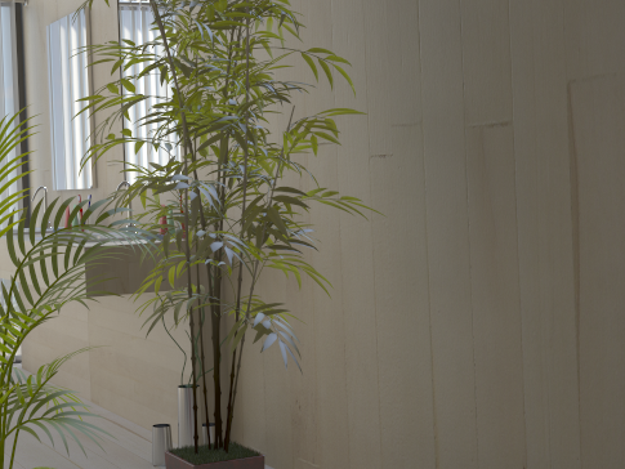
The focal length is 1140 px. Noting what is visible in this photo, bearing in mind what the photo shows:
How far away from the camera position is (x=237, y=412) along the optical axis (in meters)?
4.14

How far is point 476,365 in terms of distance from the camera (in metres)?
2.91

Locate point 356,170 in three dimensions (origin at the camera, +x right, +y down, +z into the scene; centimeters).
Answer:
(13, -19, 335)

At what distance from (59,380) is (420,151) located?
10.3 ft

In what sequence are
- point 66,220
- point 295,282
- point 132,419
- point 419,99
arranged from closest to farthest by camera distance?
1. point 419,99
2. point 295,282
3. point 132,419
4. point 66,220

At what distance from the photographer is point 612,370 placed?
2503 mm

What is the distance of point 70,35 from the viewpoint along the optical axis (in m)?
5.54

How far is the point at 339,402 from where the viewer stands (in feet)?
11.5

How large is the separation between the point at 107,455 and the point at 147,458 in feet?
0.53

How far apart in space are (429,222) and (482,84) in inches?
16.4

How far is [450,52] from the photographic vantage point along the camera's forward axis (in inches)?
115

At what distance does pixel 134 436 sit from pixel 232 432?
49cm

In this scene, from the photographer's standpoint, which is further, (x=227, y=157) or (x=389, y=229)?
(x=389, y=229)

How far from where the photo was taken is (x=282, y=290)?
12.4 feet

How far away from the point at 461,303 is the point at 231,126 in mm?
738

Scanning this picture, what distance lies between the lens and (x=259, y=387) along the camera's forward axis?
13.0ft

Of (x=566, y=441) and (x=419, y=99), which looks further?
(x=419, y=99)

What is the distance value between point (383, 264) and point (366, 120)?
16.4 inches

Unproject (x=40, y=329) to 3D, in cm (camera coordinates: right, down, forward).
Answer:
(-142, 49, 587)

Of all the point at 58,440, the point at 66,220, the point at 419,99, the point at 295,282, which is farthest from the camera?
the point at 66,220

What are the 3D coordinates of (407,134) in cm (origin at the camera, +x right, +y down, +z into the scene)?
(26, -27, 311)

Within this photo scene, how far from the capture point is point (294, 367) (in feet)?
12.3

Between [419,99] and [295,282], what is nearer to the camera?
[419,99]
